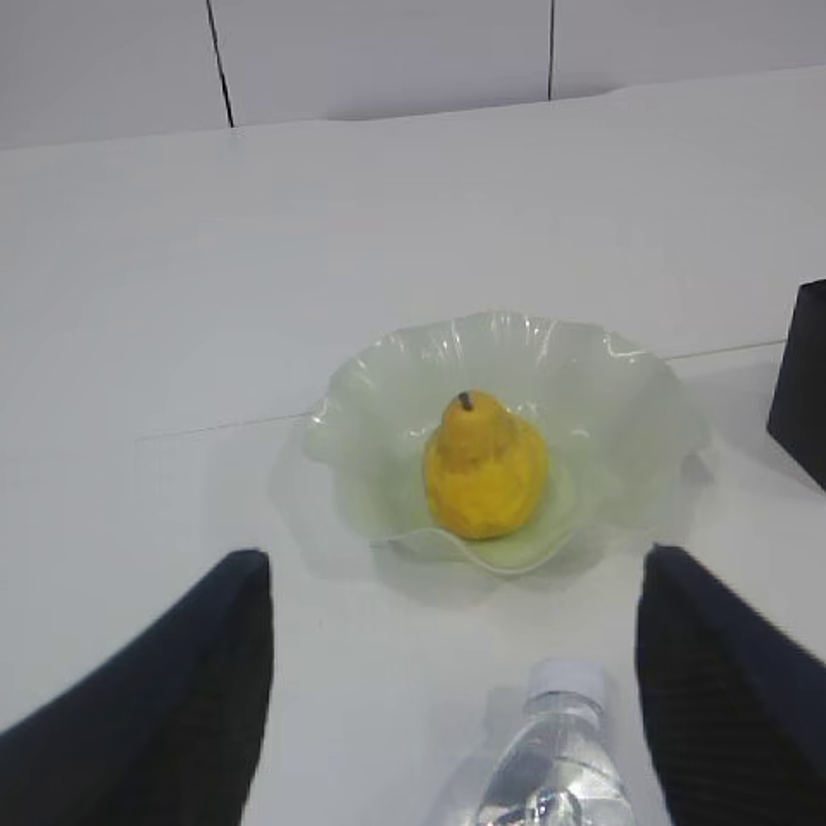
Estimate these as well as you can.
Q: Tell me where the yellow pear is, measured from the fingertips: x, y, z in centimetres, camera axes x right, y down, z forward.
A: 2.1, 0.5, 30.9
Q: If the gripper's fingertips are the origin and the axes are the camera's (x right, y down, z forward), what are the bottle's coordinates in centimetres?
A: 3.9, 11.0, 18.5
